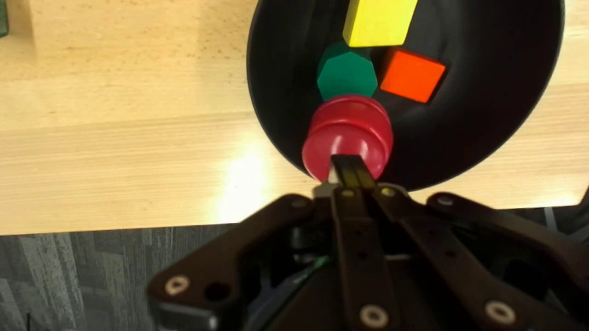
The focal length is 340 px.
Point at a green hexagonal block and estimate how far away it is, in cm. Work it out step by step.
Position in the image: (346, 75)
Edges: (317, 72), (374, 68)
Size in pixels = sqrt((374 - 317)^2 + (72 - 68)^2) = 57 px
Real size ≈ 3.6 cm
Depth = focal length * real size / size in pixels = 340 * 3.6 / 57 = 21.5 cm
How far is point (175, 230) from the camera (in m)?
1.593
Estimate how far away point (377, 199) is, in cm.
12.4
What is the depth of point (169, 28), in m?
0.245
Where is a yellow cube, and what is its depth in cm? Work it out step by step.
Position in the image: (379, 17)
Edges: (345, 23), (409, 23)
Size in pixels = 409 - 345 = 64 px
Real size ≈ 3.8 cm
Depth = focal length * real size / size in pixels = 340 * 3.8 / 64 = 20.2 cm
